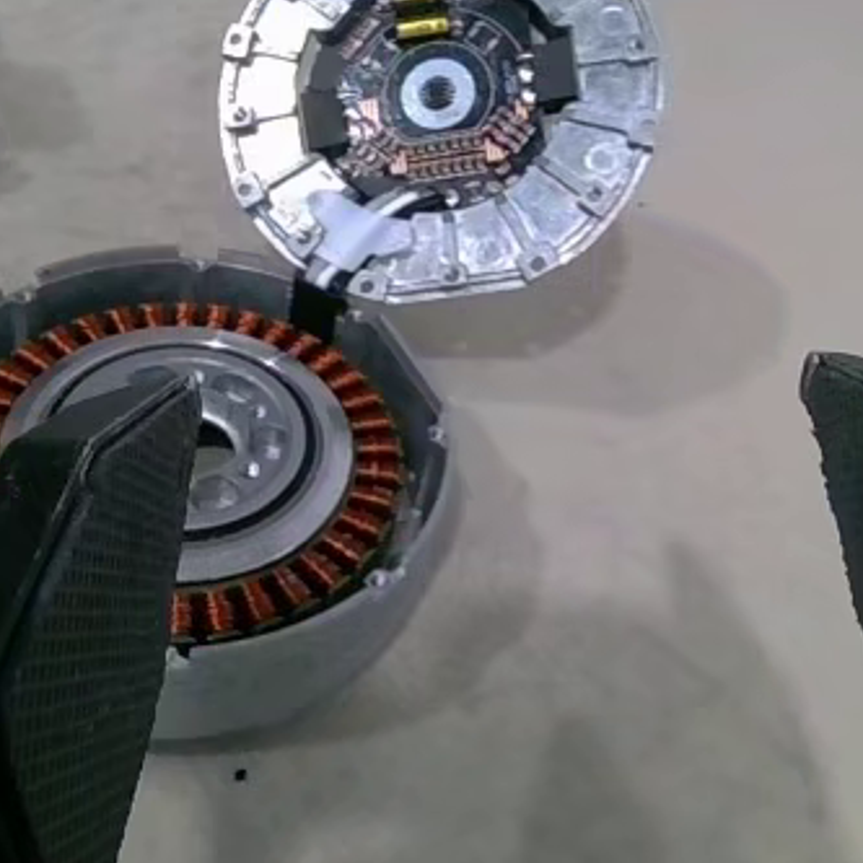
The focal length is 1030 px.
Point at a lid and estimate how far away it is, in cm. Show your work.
Position in the image: (439, 94)
Opposite edges: (223, 136), (657, 57)
Span in the image = √((657 - 223)² + (136 - 57)²) = 441 px
Physical span ≈ 9.1 cm
Depth = focal length × physical span / span in the image = 1030 × 9.1 / 441 = 21.3 cm
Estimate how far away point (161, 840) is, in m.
0.143
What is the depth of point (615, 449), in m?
0.215
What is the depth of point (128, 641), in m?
0.081
